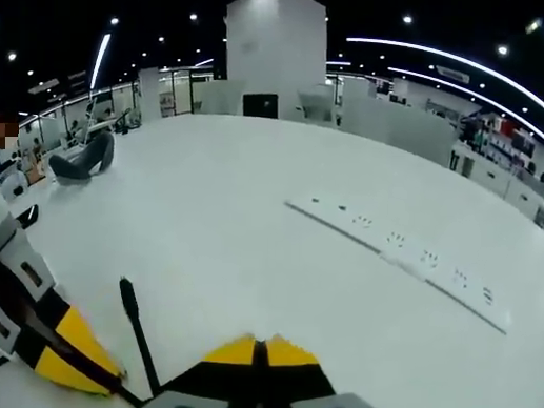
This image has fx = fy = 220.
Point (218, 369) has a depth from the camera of 6 cm.
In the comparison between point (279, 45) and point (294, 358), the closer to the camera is point (294, 358).
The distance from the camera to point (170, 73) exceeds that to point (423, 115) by 416 cm.
